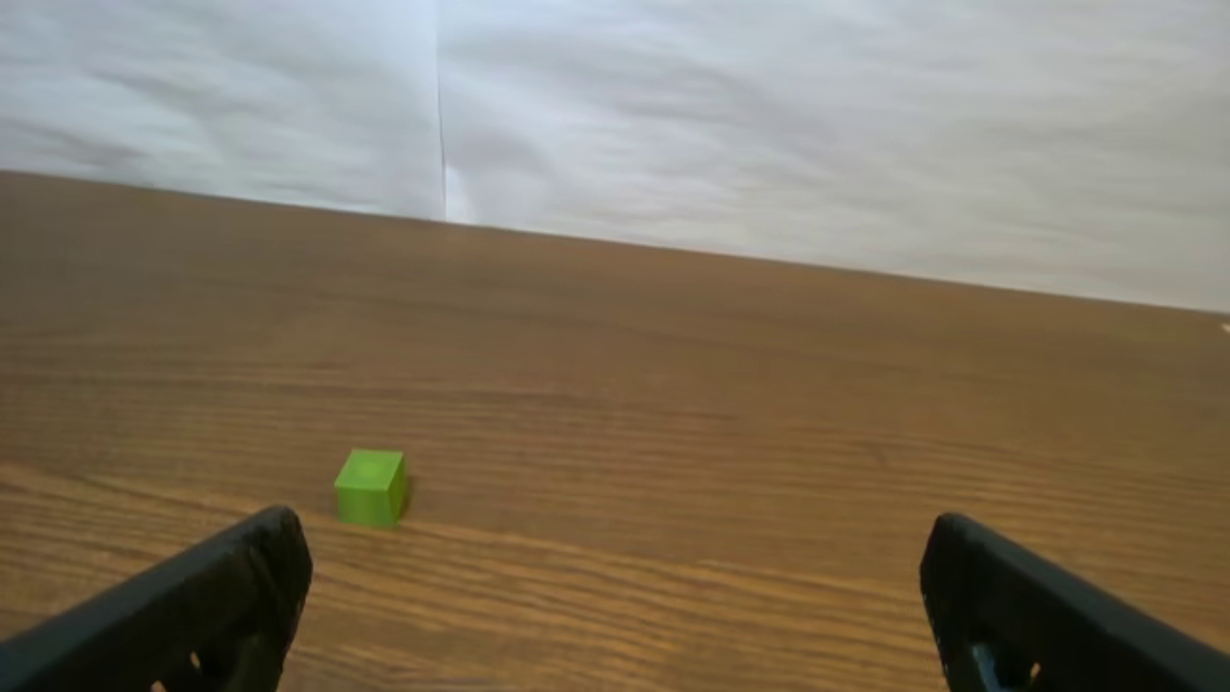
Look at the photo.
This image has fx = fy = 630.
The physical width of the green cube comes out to 3.1 cm.
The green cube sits 30.6 cm from the camera.
